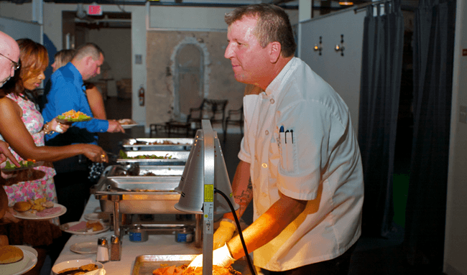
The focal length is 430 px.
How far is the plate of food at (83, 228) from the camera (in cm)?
194.6
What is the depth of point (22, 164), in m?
2.055
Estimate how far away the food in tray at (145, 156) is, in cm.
289.3
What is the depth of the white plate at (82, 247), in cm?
172.5
